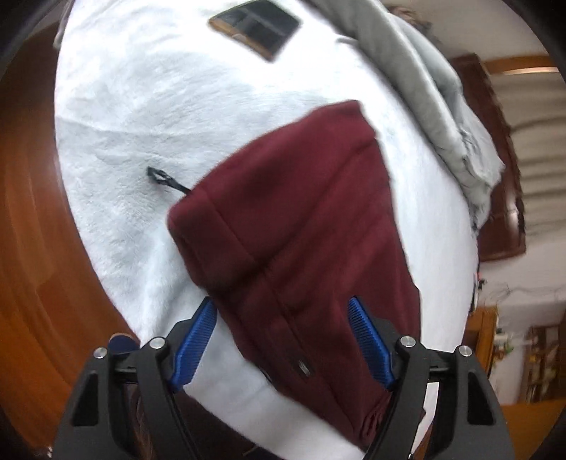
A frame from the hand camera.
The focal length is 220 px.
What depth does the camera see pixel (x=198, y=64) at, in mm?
116 mm.
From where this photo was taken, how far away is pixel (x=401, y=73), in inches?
Maybe 12.8 in.
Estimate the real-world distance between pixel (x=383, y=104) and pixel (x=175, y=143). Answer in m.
Close to 0.382 m.
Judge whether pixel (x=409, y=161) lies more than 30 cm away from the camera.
Yes.
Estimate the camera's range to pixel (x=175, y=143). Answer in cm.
Maybe 11.7 cm.
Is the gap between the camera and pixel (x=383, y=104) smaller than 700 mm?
Yes.
